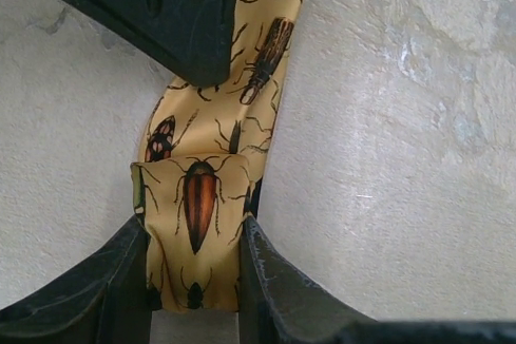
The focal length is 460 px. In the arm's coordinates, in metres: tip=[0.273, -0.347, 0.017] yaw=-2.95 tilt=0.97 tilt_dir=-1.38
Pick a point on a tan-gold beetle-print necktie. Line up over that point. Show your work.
Tan-gold beetle-print necktie: pixel (196, 171)
Going straight down, the gripper lands at: (197, 222)
Gap right in the image ≈ 0.000 m
Gap up in the image ≈ 0.015 m
Image right, in the arm's axes = (cos(yaw), sin(yaw)) = (cos(-2.95), sin(-2.95)) = (-0.982, -0.190)
Image up, in the arm's axes = (-sin(yaw), cos(yaw)) = (0.190, -0.982)
Move = gap right * image right + gap up * image up = 0.000 * (-0.982, -0.190) + 0.015 * (0.190, -0.982) = (0.003, -0.015) m
New position = tip + move = (0.273, -0.347) + (0.003, -0.015) = (0.276, -0.362) m
Length of the move = sqrt(0.003^2 + (-0.015)^2) = 0.015 m
Lined up before the move (within 0.02 m)? 0.015 < 0.02, so yes
